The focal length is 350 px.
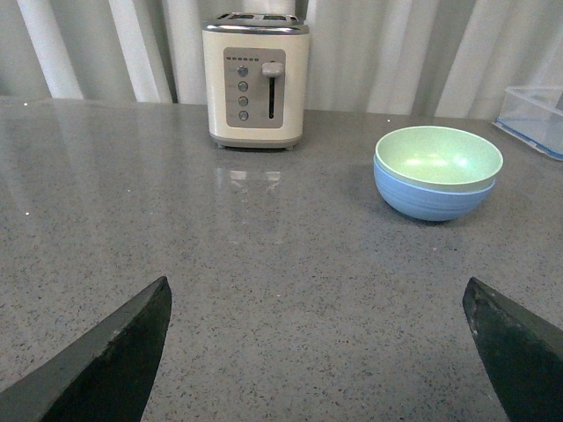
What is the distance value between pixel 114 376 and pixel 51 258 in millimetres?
319

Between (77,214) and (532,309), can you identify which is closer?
(532,309)

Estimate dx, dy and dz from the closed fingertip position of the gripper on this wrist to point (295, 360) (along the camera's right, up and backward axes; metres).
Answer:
(0.001, -0.080, -0.146)

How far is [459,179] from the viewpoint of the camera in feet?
1.41

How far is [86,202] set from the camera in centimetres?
42.1

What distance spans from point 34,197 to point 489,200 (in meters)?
0.57

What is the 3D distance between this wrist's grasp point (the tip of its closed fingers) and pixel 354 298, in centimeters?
21.1

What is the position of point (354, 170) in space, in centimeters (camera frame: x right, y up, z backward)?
(10.9, 6.8, -51.9)

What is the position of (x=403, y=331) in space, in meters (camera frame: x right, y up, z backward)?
(0.095, -0.090, -0.271)

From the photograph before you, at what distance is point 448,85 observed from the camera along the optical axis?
73.3 cm

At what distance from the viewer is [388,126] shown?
71.0 cm

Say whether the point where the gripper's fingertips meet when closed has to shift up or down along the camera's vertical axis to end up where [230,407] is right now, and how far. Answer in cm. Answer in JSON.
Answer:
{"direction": "down", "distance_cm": 9.8}

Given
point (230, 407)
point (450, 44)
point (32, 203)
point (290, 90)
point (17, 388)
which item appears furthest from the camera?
point (450, 44)

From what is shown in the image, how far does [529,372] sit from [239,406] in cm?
18.4

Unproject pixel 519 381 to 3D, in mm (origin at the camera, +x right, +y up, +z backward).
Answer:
(55, -38, -80)

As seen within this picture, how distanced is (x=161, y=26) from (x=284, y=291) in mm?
665

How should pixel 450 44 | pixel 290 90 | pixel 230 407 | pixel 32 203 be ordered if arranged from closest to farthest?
pixel 230 407
pixel 32 203
pixel 290 90
pixel 450 44

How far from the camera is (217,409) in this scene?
0.711 feet

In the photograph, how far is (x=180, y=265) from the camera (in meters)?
0.33

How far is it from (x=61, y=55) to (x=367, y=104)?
66.4cm

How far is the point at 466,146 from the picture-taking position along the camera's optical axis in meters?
0.42

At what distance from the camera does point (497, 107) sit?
0.76m

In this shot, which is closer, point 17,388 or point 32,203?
point 17,388

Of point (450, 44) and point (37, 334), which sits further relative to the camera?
point (450, 44)

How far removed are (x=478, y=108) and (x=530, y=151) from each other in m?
0.20

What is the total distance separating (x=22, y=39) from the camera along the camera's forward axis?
739mm

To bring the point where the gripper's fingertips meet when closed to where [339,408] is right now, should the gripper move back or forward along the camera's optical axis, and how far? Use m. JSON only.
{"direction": "forward", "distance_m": 0.118}
